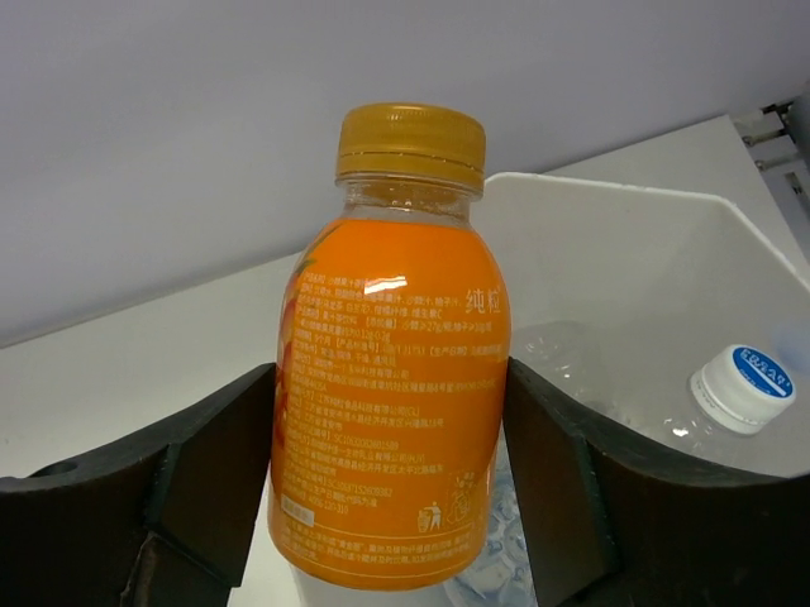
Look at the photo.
Q: Which sideways direction, left or right, would bring the gripper nearer to the white cap @ (744,386) as the camera sees it?
A: right
Q: Consider two statements: the white cap @ (744,386) is to the right of the short orange bottle @ (392,368), and the white cap @ (744,386) is to the left of the short orange bottle @ (392,368). Which statement holds, the first claim or the second claim?
A: the first claim
Q: Would the camera flash's light be weaker by the time it reached the short orange bottle @ (392,368) than at the white cap @ (744,386)?
A: no
Q: Towing the short orange bottle @ (392,368) and the white cap @ (744,386) away from the lens together, is the white cap @ (744,386) the trailing one?
A: no
Q: Would a person facing the camera need to reach to their left to get the bin @ (658,209)?
A: yes
Q: Which way, left or right, is the wrong direction to pan the camera to centre the bin @ (658,209)?
A: left
